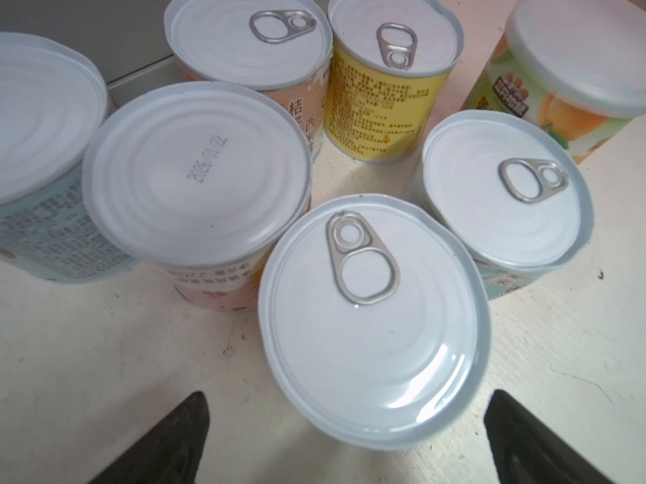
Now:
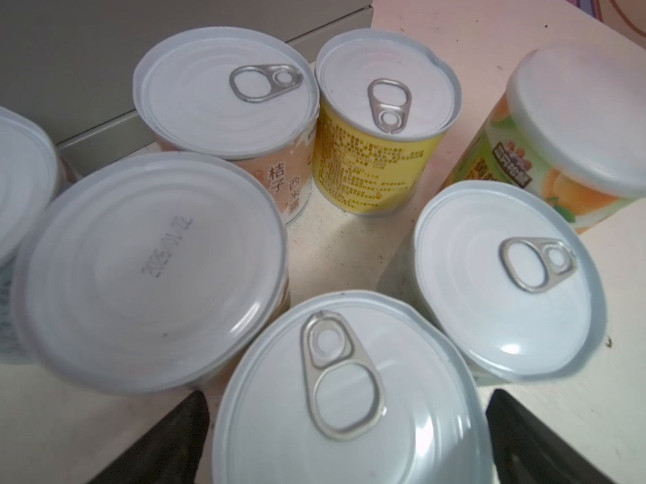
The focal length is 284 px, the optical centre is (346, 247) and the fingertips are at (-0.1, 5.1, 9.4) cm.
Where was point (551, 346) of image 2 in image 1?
[545, 245]
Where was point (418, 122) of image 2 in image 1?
[423, 62]
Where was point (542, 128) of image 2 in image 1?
[538, 55]
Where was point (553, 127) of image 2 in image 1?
[549, 53]
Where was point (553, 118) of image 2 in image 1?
[549, 45]
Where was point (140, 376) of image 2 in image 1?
[191, 256]
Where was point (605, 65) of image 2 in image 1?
[597, 1]
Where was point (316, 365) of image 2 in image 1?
[341, 250]
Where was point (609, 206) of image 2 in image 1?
[600, 128]
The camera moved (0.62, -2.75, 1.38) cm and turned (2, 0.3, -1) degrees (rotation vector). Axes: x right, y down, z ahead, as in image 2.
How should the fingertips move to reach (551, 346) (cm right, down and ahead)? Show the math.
Same point in image 1: (545, 245)
Lens distortion: small
Corrected for the turn = (545, 245) rotated by (-2, -0.3, 1) degrees = (543, 258)
Disparity in y = 258 - 346 = -88 px
Pixels from centre = 258 - 247 = 11 px
Depth = (focal length * move down - pixels from centre * move ahead) / disparity = (284 * (-2.75) - 11 * 1.38) / (-88) = (-781 - 15.18) / (-88) = -796.18 / (-88) = 9.0 cm
Right of the camera: about 6.5 cm
Down from the camera: about 2.9 cm
Offset = (right, down, depth) - fingertips = (6.5, 2.9, 9.0) - (-0.1, 5.1, 9.4) = (6.6, -2.2, -0.4) cm
If I closed now, would that point be between the fingertips? no
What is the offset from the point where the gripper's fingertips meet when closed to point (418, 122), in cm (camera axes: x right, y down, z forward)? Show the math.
Same point in image 1: (423, 62)
Lens distortion: small, but non-square pixels can throw off triangulation
Estimated depth: about 13.4 cm
Right of the camera: about 3.4 cm
Down from the camera: about -5.5 cm
Offset = (right, down, depth) - fingertips = (3.4, -5.5, 13.4) - (-0.1, 5.1, 9.4) = (3.5, -10.6, 4.0) cm
If I closed now, would that point be between the fingertips? no
